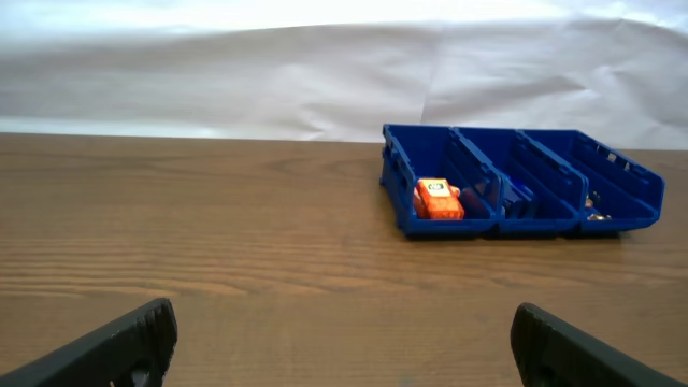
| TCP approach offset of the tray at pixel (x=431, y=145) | 412 mm |
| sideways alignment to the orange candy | right: 96 mm |
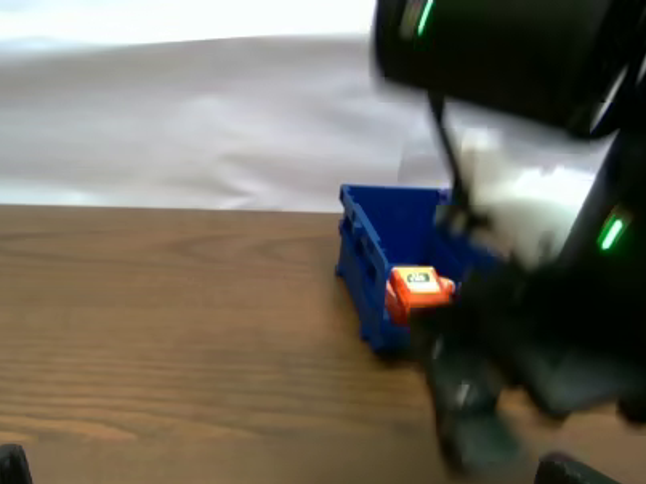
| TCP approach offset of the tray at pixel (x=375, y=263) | 288 mm |
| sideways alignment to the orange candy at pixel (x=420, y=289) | right: 96 mm |
